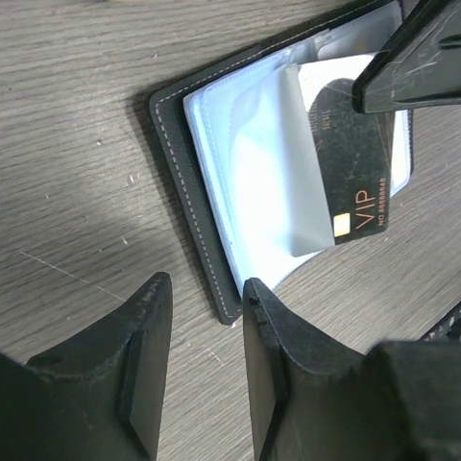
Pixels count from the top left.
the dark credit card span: 0.077 metres
